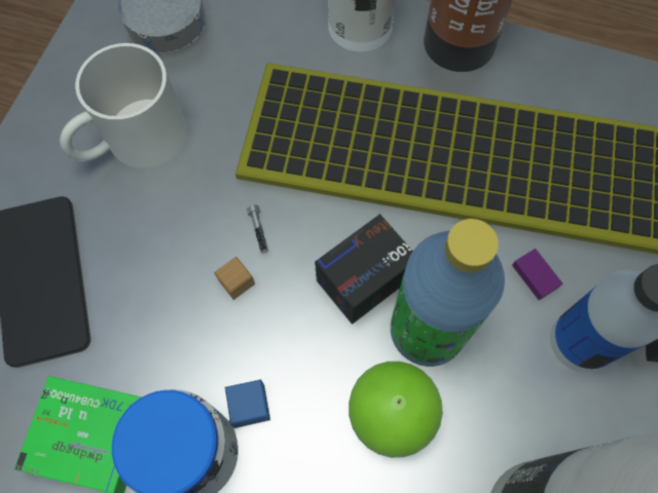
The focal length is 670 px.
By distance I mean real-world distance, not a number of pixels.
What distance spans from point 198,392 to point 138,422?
0.110 m

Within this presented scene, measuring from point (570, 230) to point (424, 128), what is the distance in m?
0.166

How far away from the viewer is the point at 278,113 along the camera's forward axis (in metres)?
0.663

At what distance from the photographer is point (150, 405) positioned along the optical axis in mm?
476

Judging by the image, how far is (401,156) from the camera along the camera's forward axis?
64.3 centimetres

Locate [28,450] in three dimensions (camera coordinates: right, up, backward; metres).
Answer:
(-0.239, -0.162, -0.535)

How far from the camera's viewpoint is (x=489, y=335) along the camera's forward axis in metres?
0.595

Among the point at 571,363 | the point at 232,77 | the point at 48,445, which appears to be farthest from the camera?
the point at 232,77

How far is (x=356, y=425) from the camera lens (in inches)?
20.49

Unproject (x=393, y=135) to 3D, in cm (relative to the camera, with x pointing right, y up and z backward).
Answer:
(6.2, 10.8, -65.3)

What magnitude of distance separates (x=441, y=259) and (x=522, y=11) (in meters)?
1.357

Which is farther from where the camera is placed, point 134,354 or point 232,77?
point 232,77

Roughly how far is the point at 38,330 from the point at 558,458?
43.8 centimetres

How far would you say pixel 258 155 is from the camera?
2.109 ft

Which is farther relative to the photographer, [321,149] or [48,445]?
[321,149]

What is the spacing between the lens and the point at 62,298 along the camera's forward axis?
1.977 feet

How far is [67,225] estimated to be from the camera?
62.8cm

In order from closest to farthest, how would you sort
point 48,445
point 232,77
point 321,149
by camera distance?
point 48,445 → point 321,149 → point 232,77

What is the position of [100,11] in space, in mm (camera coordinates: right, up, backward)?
(-247, 254, -727)

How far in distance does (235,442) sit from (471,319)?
0.225 m

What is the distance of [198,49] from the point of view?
0.708 meters

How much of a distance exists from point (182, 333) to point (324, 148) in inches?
8.56
